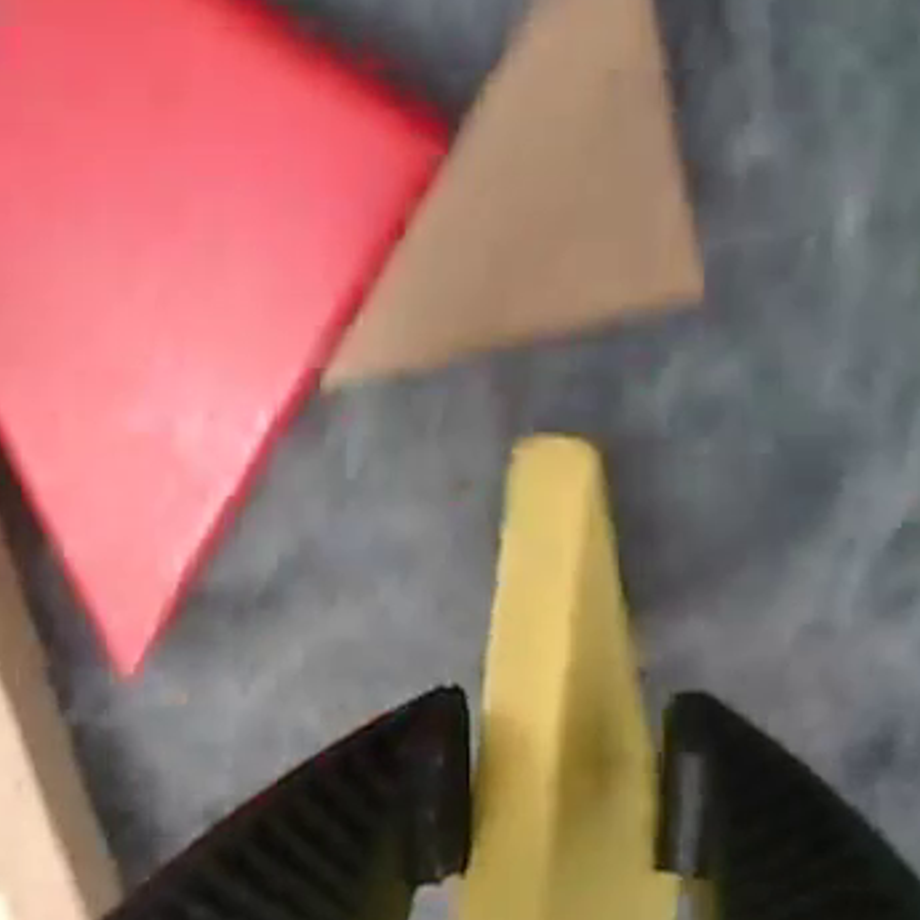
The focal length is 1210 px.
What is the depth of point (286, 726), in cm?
14.6
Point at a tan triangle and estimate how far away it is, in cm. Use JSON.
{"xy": [534, 220], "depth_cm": 10.8}
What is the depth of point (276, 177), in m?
0.104
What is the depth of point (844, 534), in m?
0.127
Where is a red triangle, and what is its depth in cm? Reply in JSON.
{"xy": [110, 249], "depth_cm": 10.8}
